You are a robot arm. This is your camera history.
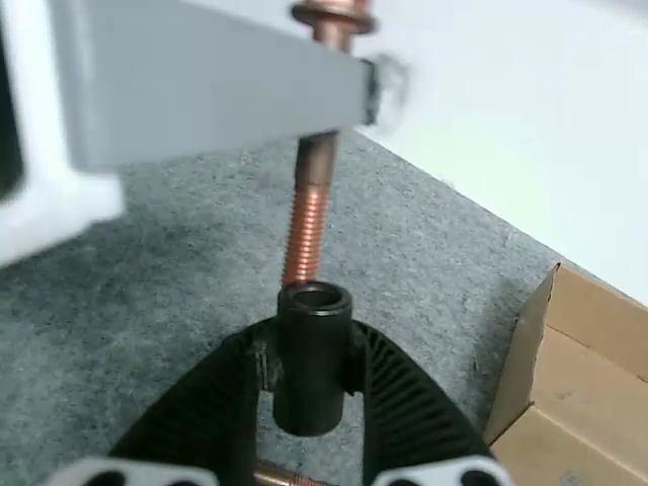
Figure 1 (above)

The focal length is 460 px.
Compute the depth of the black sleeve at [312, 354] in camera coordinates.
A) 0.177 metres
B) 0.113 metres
B
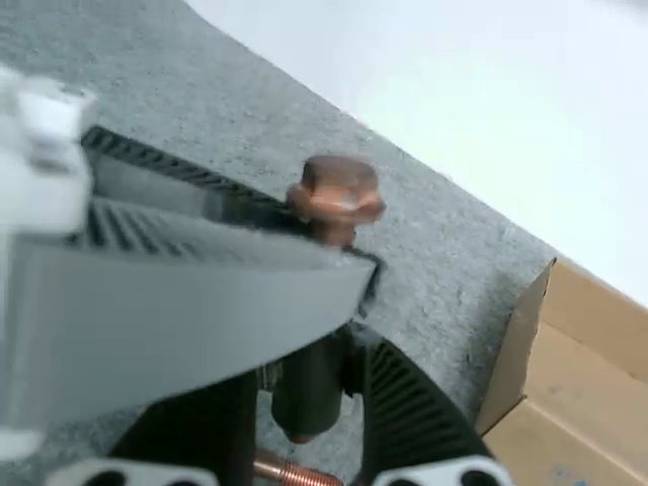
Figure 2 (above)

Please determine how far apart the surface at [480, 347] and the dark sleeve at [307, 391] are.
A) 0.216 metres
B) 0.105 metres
A
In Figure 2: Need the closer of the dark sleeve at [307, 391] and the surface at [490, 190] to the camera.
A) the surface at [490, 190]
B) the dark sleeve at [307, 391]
B
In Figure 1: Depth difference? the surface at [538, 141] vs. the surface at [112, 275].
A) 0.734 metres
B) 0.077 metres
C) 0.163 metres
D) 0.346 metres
C
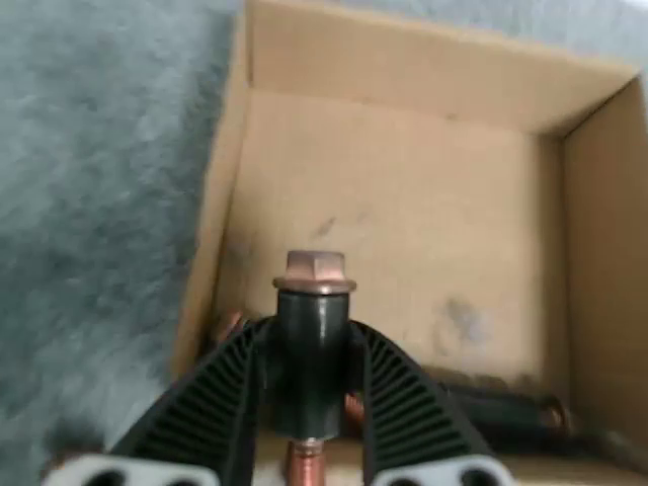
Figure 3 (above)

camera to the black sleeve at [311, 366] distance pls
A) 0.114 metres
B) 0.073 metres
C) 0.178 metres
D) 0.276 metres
A
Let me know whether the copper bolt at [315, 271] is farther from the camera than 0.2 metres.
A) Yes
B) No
B
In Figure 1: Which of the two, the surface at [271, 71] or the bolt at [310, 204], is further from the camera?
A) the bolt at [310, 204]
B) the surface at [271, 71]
A
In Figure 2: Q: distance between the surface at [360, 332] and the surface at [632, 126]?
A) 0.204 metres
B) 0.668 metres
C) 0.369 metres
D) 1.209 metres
C
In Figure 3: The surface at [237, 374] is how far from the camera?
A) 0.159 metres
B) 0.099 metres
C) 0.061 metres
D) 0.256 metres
B
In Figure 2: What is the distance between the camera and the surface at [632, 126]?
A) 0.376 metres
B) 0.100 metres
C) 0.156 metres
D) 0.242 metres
A
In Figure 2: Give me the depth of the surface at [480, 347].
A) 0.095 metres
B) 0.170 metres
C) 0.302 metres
C
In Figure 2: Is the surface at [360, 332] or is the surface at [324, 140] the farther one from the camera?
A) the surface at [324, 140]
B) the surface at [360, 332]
A
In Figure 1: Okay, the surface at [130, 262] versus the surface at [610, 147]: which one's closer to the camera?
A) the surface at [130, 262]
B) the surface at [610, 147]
A
